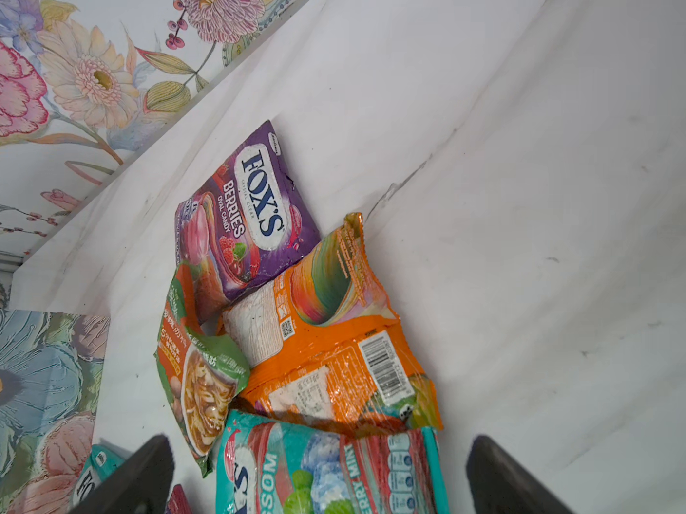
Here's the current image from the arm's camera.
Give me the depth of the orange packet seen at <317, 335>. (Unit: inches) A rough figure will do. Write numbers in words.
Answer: Eight inches.
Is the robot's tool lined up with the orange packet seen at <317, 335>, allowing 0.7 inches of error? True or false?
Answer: False.
